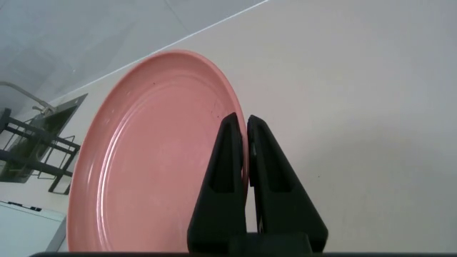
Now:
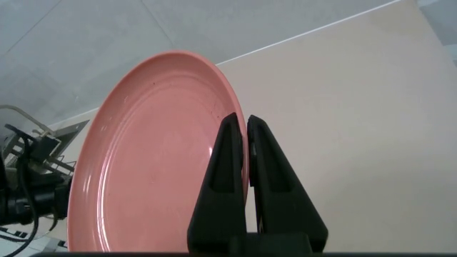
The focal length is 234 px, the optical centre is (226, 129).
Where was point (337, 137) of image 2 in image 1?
[357, 96]
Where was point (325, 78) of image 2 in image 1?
[342, 30]
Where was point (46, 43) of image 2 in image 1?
[31, 11]
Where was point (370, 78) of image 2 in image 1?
[397, 26]
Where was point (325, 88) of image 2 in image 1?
[342, 41]
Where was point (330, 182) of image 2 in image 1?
[350, 148]
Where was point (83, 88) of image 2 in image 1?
[78, 61]
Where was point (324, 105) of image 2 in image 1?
[341, 61]
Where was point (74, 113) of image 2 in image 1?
[73, 88]
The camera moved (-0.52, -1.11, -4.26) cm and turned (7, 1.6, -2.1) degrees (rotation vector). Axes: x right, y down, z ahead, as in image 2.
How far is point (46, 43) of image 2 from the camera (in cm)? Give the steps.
Same point in image 1: (31, 11)
Lens distortion: small
Without the rotation = (31, 11) rotated by (-7, -1.6, 2.1) degrees = (35, 36)
Parallax in x = 35 − 46 = -11 px
Pixels from centre = 35 − 226 = -191 px
Depth = (focal length × move right − pixels from centre × move ahead) ÷ parallax = (234 × (-0.52) − (-191) × (-4.26)) ÷ (-11) = (-121.68 − 813.66) ÷ (-11) = -935.34 ÷ (-11) = 85.0 cm
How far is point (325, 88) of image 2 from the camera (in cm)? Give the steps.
Same point in image 1: (342, 41)
Lens distortion: small
Without the rotation = (342, 41) rotated by (-7, -1.6, 2.1) degrees = (332, 77)
Parallax in y = 77 − 88 = -11 px
Pixels from centre = 77 − 129 = -52 px
Depth = (focal length × move down − pixels from centre × move ahead) ÷ parallax = (234 × (-1.11) − (-52) × (-4.26)) ÷ (-11) = (-259.74 − 221.52) ÷ (-11) = -481.26 ÷ (-11) = 43.8 cm
